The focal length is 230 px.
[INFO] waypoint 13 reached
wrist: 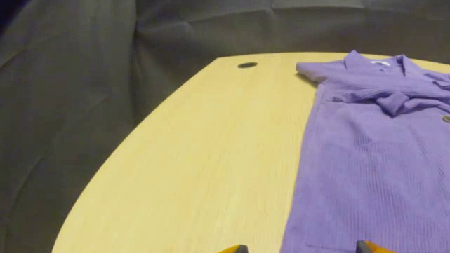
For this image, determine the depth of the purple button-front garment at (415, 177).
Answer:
17.6 cm
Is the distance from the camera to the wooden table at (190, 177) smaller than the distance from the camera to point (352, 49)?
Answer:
Yes
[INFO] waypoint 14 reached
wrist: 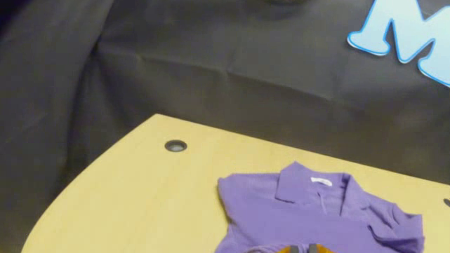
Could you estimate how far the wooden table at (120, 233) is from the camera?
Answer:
33.2 cm
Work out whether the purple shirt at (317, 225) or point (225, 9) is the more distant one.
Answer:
Point (225, 9)
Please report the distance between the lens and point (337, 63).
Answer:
57.5 cm
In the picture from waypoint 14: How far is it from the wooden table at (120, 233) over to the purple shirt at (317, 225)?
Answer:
37.7 cm
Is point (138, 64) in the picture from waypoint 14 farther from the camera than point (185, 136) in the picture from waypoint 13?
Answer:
Yes
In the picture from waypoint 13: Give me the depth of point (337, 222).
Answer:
16.5 cm
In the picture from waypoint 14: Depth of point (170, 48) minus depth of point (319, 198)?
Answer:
29.2 cm
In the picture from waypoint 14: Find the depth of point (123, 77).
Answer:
88.5 cm
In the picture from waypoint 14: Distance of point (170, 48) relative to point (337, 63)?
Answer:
56.5 cm
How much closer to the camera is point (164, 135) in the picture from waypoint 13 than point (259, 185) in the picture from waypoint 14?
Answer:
11.0 cm
